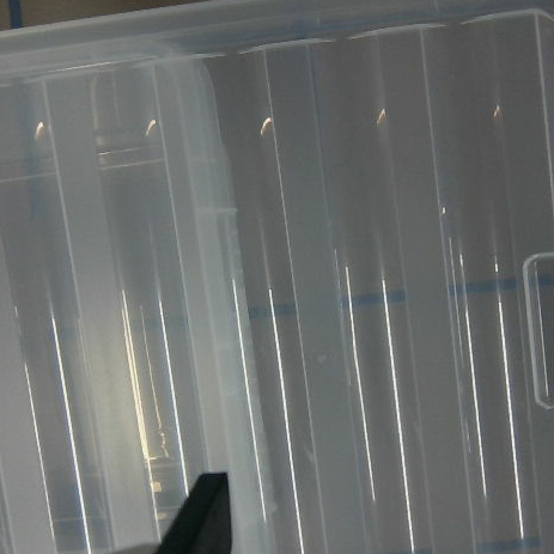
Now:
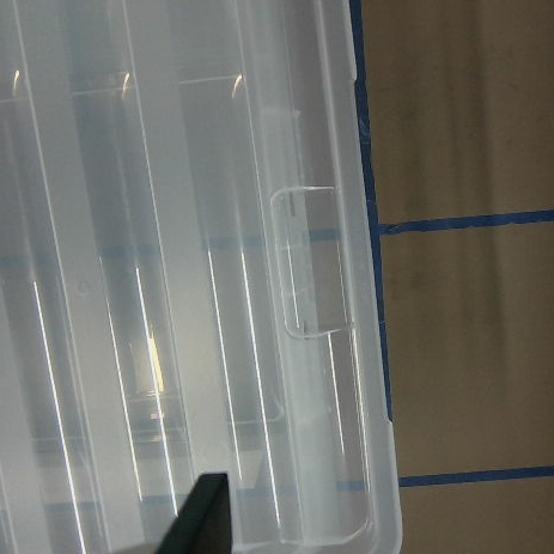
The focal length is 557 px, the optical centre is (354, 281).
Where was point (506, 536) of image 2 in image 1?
out of view
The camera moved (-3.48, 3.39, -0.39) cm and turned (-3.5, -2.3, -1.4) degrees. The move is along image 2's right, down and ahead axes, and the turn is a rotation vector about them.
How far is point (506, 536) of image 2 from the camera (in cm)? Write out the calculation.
Match in image 1: out of view, so can't triangulate
Depth ~ 53.7 cm
